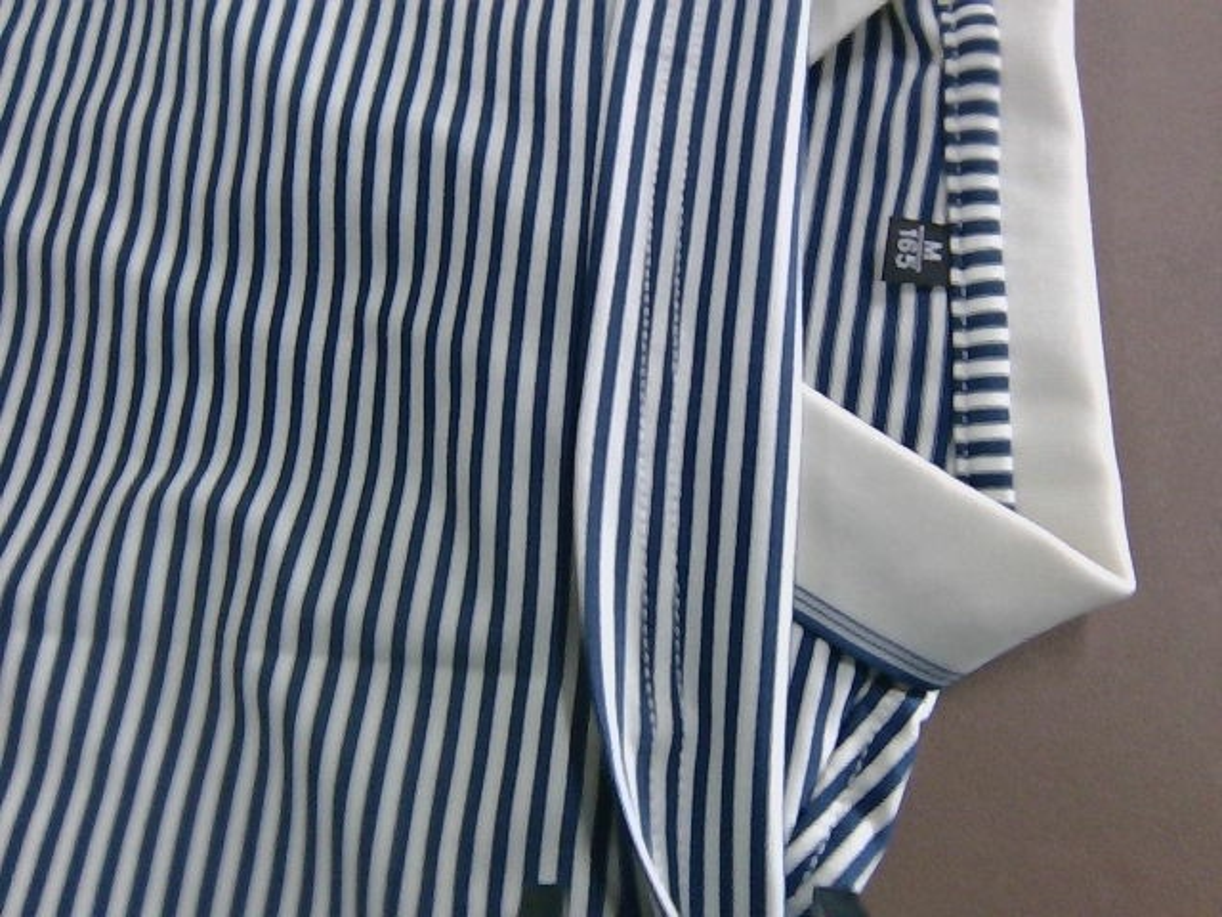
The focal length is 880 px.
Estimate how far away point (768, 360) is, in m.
0.174
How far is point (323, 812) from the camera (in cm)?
16.7
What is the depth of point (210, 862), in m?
0.167
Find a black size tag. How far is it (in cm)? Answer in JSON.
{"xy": [919, 247], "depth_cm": 18.7}
